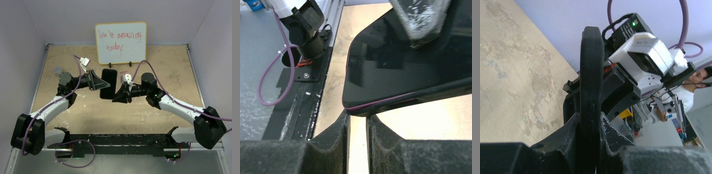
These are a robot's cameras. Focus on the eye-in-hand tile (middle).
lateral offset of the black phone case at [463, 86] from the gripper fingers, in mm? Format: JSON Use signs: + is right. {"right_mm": 42}
